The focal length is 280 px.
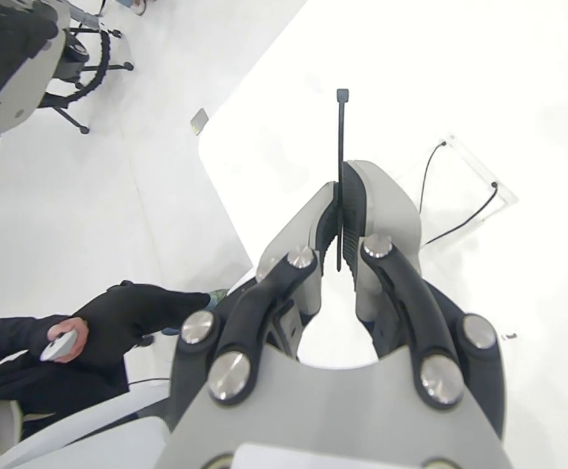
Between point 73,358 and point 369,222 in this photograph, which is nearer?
point 369,222

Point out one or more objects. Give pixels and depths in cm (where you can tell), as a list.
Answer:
- tabletop [538,26]: 19.2 cm
- zip tie [341,138]

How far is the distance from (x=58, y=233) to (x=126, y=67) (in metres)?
1.35

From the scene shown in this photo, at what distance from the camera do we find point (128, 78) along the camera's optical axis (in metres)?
2.10

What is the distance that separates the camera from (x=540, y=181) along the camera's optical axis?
0.673ft

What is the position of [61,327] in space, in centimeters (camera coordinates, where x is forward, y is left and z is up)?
(80.9, 49.0, -19.2)

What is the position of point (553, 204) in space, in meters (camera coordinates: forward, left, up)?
(0.201, -0.234, 0.024)

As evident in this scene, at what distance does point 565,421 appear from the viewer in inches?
8.37

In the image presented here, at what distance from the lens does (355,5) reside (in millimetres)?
311

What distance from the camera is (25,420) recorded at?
2.578 ft

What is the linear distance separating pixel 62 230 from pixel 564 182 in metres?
2.96

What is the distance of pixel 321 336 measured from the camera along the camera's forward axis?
13.74 inches

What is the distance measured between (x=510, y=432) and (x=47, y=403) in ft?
2.98

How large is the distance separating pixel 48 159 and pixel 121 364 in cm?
264.4

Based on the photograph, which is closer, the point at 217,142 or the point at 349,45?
the point at 349,45

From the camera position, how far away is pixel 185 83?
5.567 ft

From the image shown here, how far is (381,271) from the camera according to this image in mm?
78

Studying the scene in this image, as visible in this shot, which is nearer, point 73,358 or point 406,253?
point 406,253
